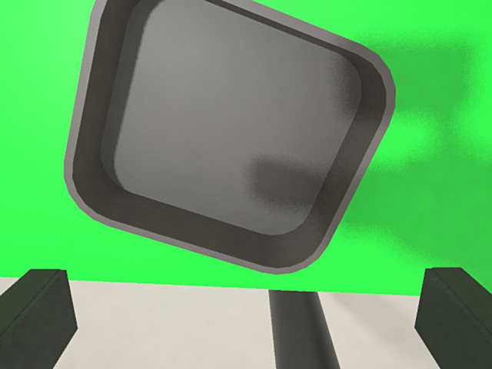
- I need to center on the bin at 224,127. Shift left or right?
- Left, I think.
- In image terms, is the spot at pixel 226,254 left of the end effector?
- yes
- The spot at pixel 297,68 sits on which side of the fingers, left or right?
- Easy: right.
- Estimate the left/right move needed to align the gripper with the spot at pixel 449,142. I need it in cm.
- 16.3 cm to the right or so.
